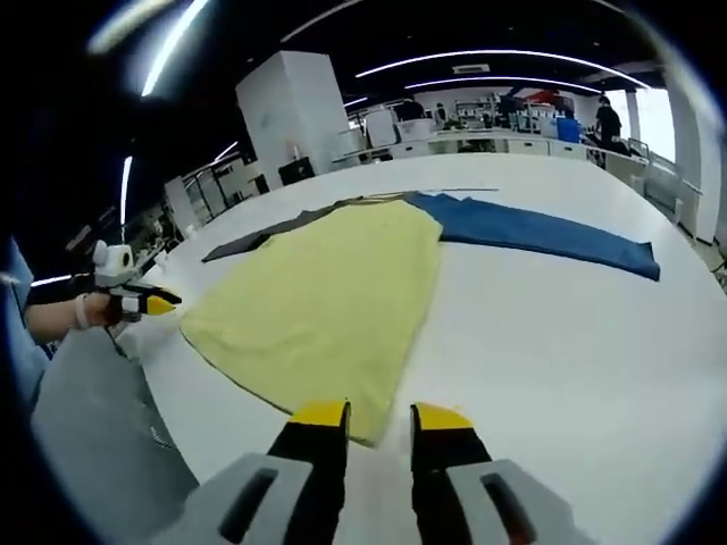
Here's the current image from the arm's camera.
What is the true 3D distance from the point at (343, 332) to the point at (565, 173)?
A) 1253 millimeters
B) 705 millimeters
B)
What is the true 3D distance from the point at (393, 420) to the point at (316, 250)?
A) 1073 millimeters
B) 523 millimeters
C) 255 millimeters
C)
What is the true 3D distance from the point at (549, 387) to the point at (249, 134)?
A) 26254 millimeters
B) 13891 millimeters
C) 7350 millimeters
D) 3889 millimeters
D)
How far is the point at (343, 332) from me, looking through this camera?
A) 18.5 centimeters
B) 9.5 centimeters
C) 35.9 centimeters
A)
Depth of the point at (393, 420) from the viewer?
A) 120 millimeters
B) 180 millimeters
A)
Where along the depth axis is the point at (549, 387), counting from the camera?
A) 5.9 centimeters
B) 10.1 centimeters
B)
